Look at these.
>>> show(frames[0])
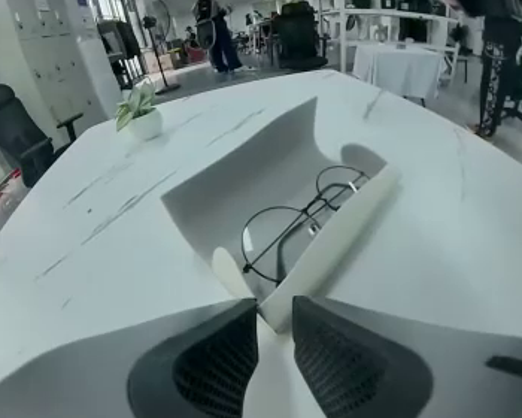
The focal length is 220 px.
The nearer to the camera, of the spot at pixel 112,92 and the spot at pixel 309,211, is the spot at pixel 309,211.
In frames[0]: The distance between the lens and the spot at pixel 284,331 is 0.12 m.
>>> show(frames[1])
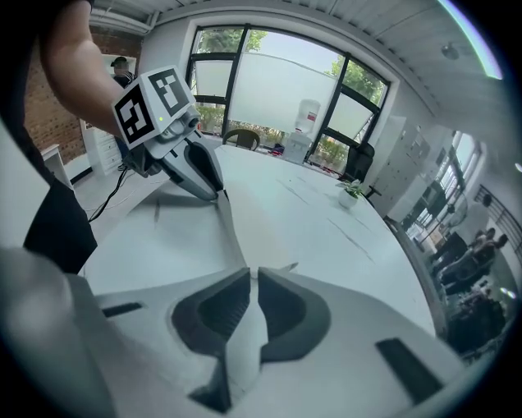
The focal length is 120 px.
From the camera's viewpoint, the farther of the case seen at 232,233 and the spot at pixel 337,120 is the spot at pixel 337,120.
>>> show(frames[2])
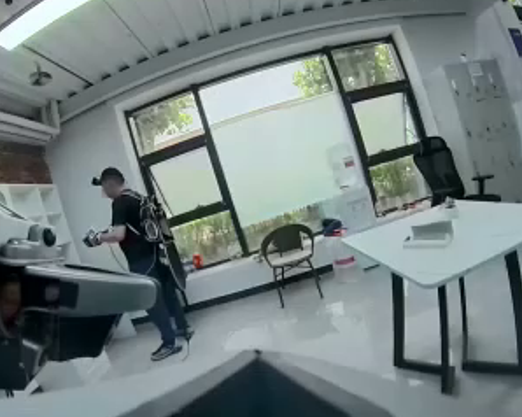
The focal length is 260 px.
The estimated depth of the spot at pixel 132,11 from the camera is 1.82 m.
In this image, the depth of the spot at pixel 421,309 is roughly 1.62 m.
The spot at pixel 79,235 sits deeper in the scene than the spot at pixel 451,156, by 0.41 m.
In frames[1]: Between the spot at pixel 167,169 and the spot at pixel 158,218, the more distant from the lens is the spot at pixel 158,218.
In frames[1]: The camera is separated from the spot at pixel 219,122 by 2.01 m.
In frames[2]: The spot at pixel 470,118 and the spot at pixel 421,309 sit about 2.16 m from each other.
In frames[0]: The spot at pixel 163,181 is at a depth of 0.25 m.
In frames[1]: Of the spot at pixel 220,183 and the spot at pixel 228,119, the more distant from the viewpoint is the spot at pixel 228,119.
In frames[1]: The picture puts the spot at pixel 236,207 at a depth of 0.21 m.
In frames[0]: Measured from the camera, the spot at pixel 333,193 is 0.18 m away.
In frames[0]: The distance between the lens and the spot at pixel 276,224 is 0.16 m.
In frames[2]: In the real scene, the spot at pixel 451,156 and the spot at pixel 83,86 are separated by 4.12 m, point to point.
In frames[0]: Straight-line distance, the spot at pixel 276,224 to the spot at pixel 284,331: 0.07 m.
